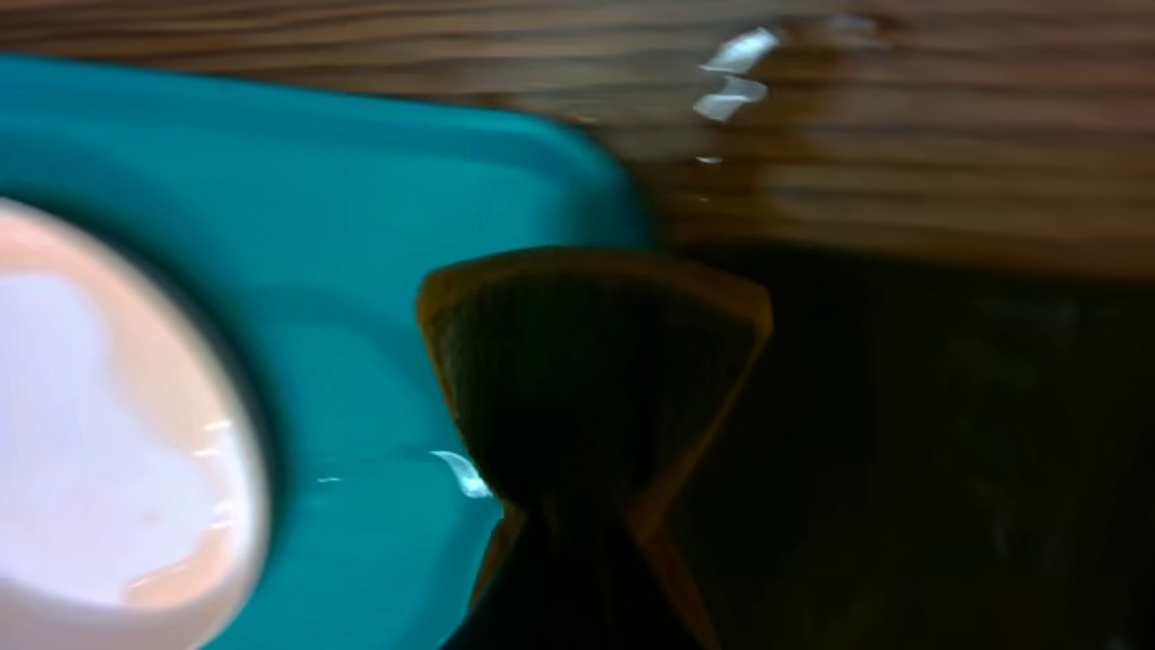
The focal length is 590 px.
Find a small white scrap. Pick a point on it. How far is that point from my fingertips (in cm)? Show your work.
Where the fingertips would meet: at (571, 537), depth ~ 9.5 cm
Small white scrap: at (744, 51), depth ~ 16.3 cm
Forward = object depth - fingertip depth = 16.3 - 9.5 = 6.8 cm
Right of the fingertips ~ 4.8 cm
Down from the fingertips ~ -11.1 cm
Straight-line distance = sqrt(forward**2 + right**2 + down**2) = sqrt(6.8**2 + 4.8**2 + (-11.1)**2) = 13.9 cm
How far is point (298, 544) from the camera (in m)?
0.229
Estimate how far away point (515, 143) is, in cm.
16.7
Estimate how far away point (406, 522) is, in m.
0.219
